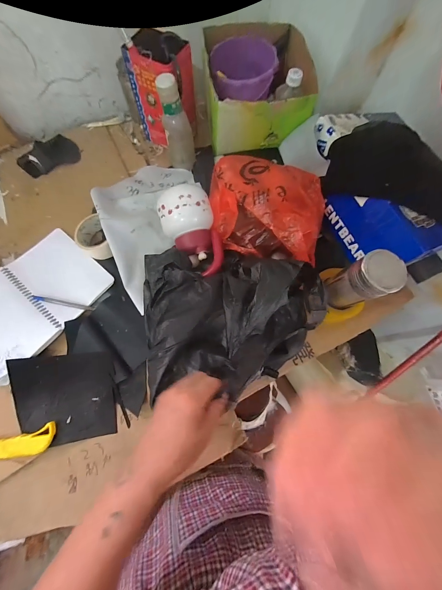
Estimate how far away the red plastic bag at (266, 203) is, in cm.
52.9
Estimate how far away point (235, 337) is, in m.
0.368
